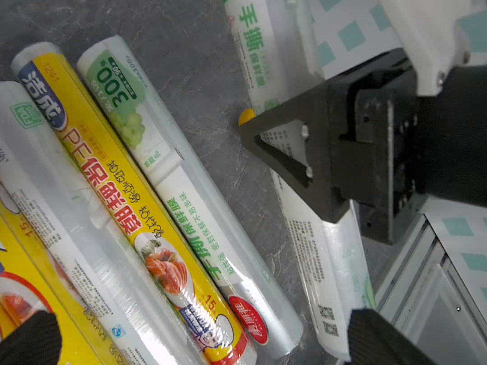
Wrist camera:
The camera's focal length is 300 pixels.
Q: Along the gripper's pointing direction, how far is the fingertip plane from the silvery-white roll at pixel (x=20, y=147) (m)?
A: 0.126 m.
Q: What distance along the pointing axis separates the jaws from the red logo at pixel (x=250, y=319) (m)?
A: 0.115 m.
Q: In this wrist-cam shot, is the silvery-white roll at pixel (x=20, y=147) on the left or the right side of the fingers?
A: Left.
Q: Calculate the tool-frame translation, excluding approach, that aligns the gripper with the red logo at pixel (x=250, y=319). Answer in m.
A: Right by 0.046 m, down by 0.150 m.
